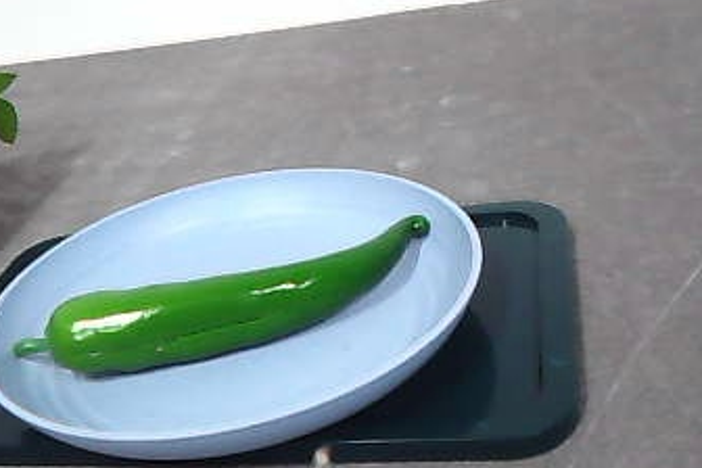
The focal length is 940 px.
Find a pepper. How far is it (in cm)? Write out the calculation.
Location: (214, 308)
Opposite edges: (21, 356), (391, 267)
Size in the image = √((391 - 21)² + (356 - 267)²) = 381 px
True size ≈ 15.2 cm
Depth = focal length × true size / size in the image = 940 × 15.2 / 381 = 37.5 cm
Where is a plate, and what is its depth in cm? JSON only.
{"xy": [404, 318], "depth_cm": 36.8}
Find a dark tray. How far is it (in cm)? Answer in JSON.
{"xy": [529, 339], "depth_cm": 34.8}
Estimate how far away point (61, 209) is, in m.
0.538
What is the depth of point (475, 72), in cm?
59.3
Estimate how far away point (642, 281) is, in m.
0.370
